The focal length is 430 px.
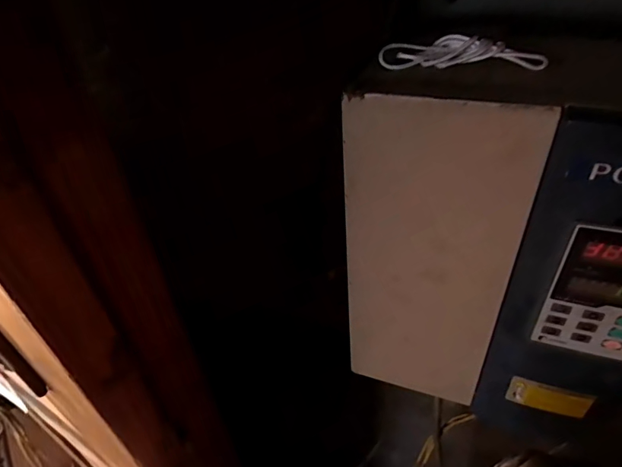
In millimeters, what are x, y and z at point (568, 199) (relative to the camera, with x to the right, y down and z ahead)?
(171, -22, 286)

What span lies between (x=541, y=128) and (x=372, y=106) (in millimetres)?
112

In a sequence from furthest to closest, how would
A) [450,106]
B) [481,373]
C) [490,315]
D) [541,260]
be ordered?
[481,373] → [490,315] → [541,260] → [450,106]

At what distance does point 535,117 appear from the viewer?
27.3 cm

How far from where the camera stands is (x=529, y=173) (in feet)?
0.973

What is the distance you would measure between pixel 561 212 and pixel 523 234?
0.037 m

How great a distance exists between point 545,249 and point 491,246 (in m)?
0.038

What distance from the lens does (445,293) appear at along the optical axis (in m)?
0.397

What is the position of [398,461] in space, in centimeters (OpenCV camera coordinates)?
(22.7, 58.9, 111.7)

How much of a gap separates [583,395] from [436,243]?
203 millimetres

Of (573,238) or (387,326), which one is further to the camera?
(387,326)

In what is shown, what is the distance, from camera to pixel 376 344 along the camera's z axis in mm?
486

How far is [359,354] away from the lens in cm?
50.9

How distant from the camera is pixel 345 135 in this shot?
336 mm

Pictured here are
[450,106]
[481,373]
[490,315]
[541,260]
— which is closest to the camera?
[450,106]

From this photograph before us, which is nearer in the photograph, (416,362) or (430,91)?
(430,91)

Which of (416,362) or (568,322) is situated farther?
(416,362)

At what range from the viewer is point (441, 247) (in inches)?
14.26

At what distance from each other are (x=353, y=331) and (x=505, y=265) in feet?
0.641

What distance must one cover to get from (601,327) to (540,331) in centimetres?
4.4

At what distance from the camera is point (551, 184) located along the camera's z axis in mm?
291

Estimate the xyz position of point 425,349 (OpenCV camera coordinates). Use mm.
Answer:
(123, 125, 464)

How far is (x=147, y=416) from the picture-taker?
0.344 meters
